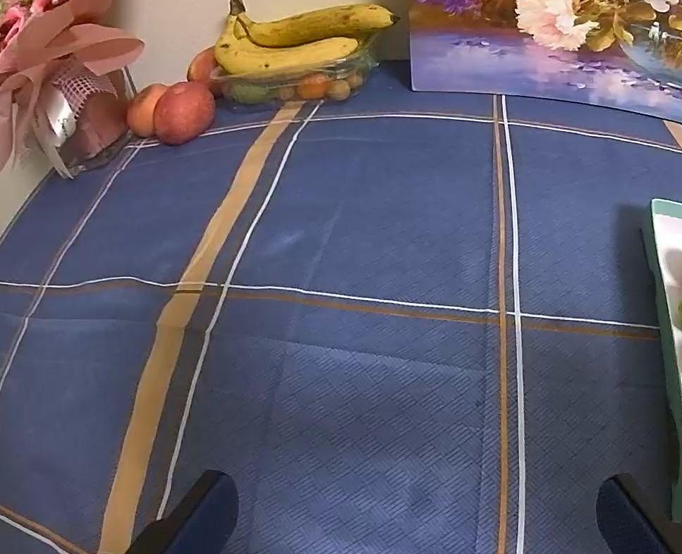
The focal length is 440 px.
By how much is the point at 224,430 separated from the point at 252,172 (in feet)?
0.797

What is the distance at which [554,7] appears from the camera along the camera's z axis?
0.342m

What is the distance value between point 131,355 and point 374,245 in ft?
0.630

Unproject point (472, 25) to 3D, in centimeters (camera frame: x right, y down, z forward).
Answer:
(12.1, -26.9, 38.3)

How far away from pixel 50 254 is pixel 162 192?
150 mm

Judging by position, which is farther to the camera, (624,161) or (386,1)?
(386,1)

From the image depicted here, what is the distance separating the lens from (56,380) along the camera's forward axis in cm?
28.8

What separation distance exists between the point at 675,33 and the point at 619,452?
43.3 cm

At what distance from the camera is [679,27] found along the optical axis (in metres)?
0.297

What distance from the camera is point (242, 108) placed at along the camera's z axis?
1.608ft

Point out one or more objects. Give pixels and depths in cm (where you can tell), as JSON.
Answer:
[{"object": "bare blue plaid tablecloth", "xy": [377, 244], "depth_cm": 30.2}, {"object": "pink bouquet", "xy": [39, 40]}]

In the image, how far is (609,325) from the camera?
22.9 centimetres

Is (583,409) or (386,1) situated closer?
(583,409)

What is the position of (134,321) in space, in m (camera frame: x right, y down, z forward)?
(-0.160, 0.028, 0.305)

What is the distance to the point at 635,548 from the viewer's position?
6.3 cm

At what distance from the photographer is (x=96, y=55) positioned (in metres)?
0.347

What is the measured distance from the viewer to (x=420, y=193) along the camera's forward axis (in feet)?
1.080

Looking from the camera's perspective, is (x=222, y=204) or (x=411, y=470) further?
(x=222, y=204)
